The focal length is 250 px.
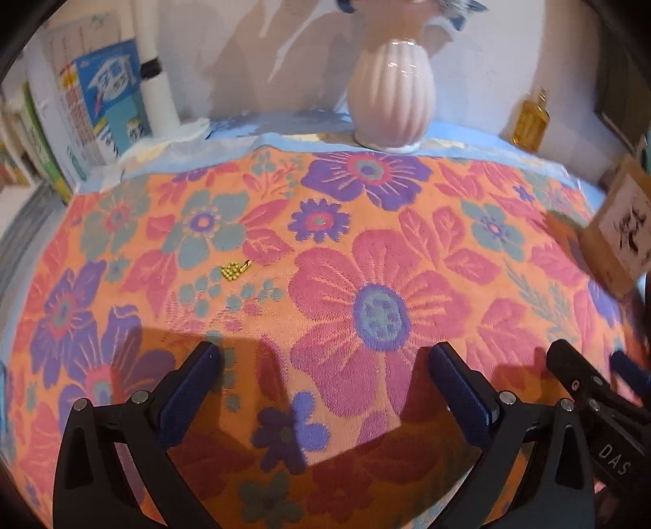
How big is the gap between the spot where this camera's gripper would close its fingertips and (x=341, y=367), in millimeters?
27

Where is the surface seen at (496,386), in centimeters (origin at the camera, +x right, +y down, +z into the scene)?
(8.8, 5.8, 9.4)

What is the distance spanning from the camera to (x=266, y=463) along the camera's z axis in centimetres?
8.0

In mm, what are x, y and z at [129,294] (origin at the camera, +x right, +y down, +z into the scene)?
(-126, 15, 127)

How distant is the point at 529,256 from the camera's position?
0.474 ft

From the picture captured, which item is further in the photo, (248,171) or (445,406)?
(248,171)

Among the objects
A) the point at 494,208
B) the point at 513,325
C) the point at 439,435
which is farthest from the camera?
the point at 494,208

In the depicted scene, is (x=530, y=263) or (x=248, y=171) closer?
(x=530, y=263)

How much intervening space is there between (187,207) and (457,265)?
0.659 ft

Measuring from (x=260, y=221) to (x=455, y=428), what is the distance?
0.167m

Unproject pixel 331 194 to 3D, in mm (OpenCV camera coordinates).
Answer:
(7, -58, 180)

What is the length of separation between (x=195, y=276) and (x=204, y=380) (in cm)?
6.9

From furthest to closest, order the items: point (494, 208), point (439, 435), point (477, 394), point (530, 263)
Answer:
1. point (494, 208)
2. point (530, 263)
3. point (439, 435)
4. point (477, 394)

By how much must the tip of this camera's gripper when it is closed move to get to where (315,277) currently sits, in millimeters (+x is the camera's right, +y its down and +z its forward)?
(-3, -32, 5)

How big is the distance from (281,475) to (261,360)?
0.055 metres

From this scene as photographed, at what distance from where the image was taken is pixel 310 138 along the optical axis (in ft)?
0.828

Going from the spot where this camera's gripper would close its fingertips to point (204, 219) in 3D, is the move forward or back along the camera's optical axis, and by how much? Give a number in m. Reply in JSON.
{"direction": "forward", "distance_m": 0.034}

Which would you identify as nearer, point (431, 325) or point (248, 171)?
point (431, 325)

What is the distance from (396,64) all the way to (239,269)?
21.5 cm

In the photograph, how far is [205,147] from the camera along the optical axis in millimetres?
242

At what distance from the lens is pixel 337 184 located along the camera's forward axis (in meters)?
0.187

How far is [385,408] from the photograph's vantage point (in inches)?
3.69

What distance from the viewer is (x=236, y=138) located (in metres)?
0.252

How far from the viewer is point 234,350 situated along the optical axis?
11.1cm

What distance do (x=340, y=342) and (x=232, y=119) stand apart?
0.386 meters

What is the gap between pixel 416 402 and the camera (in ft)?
0.312

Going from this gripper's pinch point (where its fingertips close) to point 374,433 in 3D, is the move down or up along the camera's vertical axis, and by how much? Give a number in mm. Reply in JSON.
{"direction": "down", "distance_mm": 33}
